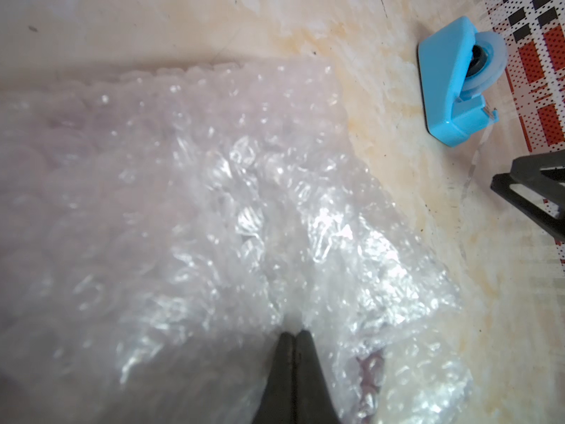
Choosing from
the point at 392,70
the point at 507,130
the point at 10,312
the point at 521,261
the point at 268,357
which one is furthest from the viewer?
the point at 507,130

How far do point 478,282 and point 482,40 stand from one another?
0.212 m

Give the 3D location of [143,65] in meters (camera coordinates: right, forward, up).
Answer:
(-0.054, 0.093, 0.053)

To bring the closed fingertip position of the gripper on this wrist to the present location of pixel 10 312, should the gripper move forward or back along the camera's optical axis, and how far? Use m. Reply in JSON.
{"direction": "back", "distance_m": 0.029}

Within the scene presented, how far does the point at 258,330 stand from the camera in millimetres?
99

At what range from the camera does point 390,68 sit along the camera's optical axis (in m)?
0.196

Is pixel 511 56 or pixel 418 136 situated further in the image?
pixel 511 56

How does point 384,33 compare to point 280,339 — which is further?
point 384,33

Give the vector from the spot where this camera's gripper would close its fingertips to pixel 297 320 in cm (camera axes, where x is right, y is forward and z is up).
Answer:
(0.3, 1.0, 0.4)

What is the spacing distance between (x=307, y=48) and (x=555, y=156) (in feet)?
0.649

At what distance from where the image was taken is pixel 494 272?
240 millimetres

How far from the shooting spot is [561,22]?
14.78 inches

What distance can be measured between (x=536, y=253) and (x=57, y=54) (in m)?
0.512

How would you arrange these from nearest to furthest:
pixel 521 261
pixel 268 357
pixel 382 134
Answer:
pixel 268 357, pixel 382 134, pixel 521 261

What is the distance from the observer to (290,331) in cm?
10.4

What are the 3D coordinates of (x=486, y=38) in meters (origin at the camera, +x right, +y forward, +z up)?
(0.190, 0.210, 0.151)

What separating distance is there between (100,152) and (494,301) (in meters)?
0.325

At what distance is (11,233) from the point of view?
66mm

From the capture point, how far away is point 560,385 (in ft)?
0.942

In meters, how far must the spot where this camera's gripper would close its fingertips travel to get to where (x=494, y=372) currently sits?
0.234

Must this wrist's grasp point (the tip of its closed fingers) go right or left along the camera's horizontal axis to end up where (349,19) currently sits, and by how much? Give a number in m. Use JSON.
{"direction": "right", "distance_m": 0.047}

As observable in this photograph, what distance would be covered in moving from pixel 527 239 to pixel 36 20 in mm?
490

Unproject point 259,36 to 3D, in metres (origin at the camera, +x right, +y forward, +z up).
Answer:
(-0.012, 0.126, 0.088)

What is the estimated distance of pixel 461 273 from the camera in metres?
0.203

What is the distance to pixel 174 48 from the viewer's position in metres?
0.101

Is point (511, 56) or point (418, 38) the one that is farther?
point (511, 56)

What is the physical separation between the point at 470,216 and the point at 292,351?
0.243 m
